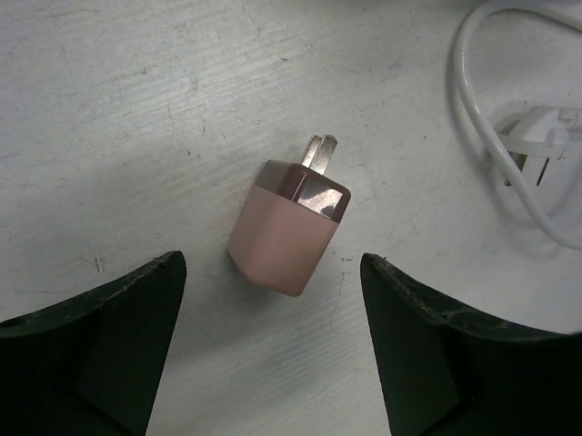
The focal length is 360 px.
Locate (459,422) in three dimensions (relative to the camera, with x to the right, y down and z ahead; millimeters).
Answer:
(35, 40, 70)

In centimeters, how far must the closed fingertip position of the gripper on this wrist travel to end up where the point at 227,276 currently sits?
2.5

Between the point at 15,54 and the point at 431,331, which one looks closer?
the point at 431,331

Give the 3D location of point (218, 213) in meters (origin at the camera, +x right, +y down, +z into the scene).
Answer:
(-0.028, -0.003, 0.156)

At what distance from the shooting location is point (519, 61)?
194mm

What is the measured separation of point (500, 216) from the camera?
0.209 m

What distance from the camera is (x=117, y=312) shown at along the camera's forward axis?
94mm

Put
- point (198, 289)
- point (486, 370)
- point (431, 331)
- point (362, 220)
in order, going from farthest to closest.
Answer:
point (362, 220)
point (198, 289)
point (431, 331)
point (486, 370)

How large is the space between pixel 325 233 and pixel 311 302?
56 mm

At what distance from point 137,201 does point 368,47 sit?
12.4cm

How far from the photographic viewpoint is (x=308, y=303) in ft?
0.583

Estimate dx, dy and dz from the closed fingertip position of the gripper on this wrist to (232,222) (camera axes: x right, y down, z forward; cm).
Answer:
(-1.8, -1.6, 0.9)

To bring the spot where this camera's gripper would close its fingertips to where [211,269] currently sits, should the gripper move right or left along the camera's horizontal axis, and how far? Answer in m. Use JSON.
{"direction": "left", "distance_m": 0.027}

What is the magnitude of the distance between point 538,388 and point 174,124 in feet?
0.454

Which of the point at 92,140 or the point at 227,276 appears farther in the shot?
the point at 227,276

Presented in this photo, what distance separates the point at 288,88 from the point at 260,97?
0.045 ft

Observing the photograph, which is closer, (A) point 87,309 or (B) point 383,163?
(A) point 87,309

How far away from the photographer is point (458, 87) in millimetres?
176

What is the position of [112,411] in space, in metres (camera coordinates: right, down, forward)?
(-0.044, 0.049, 0.091)

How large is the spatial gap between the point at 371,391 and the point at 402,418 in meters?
0.113

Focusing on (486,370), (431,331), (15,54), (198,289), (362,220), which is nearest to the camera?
(486,370)

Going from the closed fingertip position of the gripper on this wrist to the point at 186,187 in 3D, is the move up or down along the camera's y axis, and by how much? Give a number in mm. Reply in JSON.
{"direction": "up", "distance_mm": 31}

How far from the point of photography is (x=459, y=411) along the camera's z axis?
0.068m

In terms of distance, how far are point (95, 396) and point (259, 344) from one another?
0.097 m

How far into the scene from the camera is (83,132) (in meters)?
0.134

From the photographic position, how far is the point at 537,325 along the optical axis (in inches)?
9.31

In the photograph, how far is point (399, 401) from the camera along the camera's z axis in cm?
10.0
